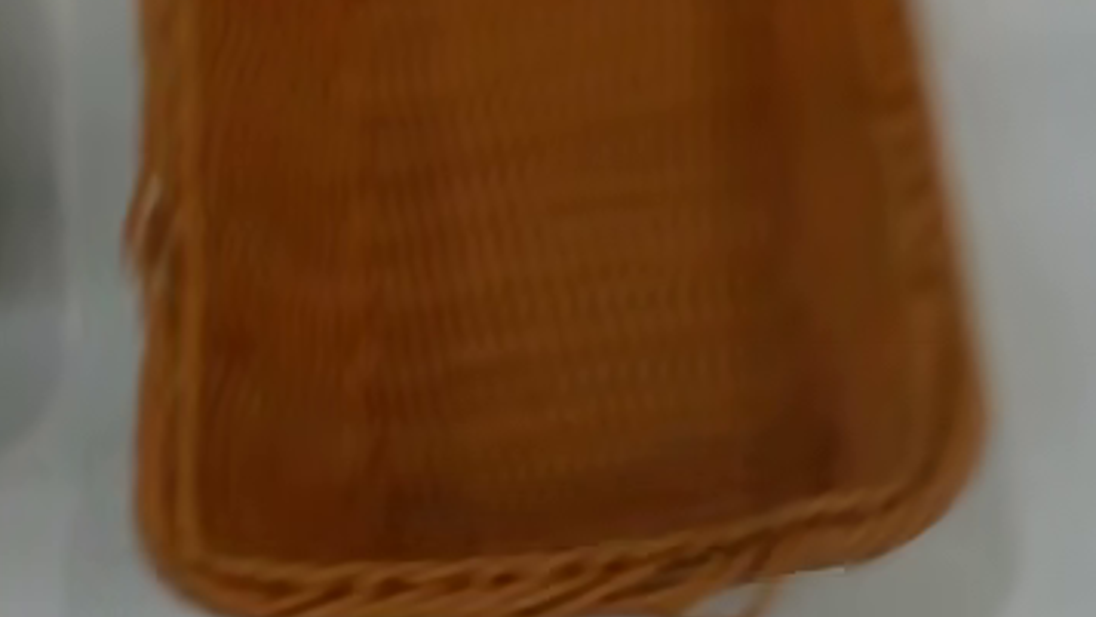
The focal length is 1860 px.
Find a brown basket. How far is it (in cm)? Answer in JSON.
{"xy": [538, 237], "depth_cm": 52.9}
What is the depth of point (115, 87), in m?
0.58
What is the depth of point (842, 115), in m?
0.48
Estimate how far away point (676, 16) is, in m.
0.55
